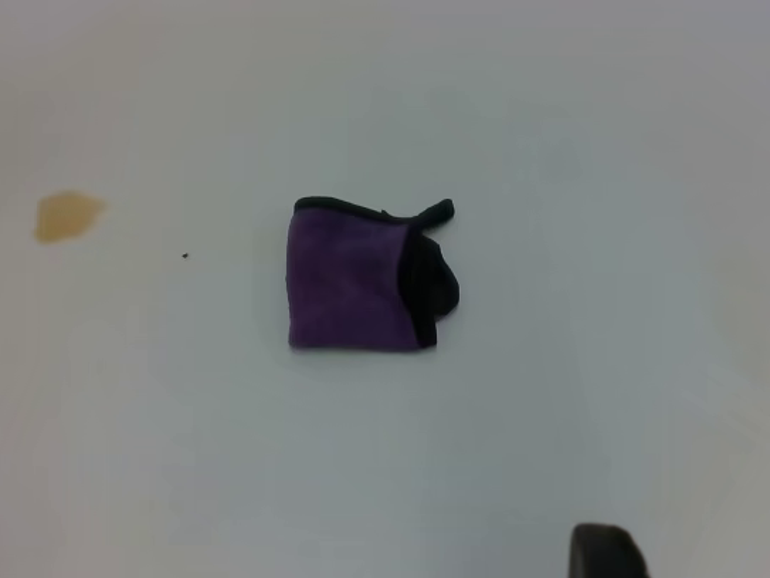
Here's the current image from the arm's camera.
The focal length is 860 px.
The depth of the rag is fifty-seven centimetres.
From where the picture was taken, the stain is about sixty-one centimetres away.
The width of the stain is five centimetres.
